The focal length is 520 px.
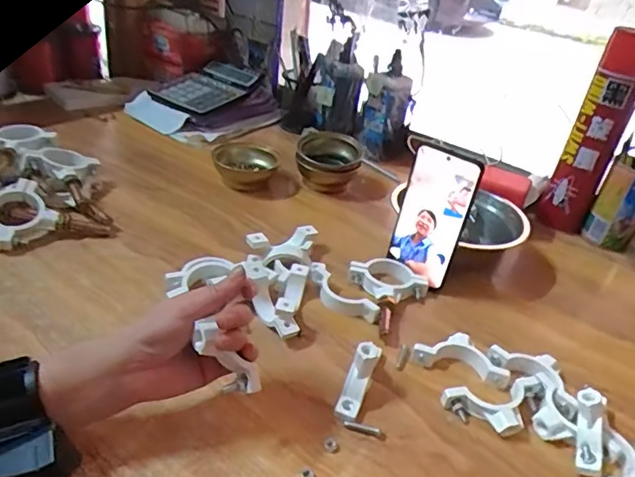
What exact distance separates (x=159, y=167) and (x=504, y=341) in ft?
1.745

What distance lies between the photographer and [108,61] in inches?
44.61

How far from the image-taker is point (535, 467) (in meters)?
0.418

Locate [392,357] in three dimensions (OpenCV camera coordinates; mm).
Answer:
(73, 114, 499)

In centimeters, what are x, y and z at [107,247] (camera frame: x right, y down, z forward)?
(-24.1, 1.0, 59.4)

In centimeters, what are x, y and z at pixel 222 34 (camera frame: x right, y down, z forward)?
(-17.7, -37.9, 96.5)

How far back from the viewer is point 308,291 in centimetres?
56.7

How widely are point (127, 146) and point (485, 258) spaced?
21.94 inches

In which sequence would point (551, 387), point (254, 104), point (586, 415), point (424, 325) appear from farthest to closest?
point (254, 104), point (424, 325), point (551, 387), point (586, 415)

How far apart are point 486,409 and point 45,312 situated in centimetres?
41.5

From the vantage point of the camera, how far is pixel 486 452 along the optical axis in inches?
16.78

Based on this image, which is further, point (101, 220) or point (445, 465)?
point (101, 220)

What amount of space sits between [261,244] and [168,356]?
0.240 m

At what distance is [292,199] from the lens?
0.744 meters

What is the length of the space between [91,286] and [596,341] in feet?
1.807

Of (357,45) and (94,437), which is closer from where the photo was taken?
(94,437)

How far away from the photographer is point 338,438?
415 millimetres

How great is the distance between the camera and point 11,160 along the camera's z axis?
64.4 centimetres

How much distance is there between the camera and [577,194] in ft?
2.392

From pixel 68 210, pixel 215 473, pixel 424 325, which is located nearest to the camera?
pixel 215 473

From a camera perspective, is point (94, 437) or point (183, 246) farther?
point (183, 246)

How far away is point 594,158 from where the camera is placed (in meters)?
0.700

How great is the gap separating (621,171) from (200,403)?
0.628 m
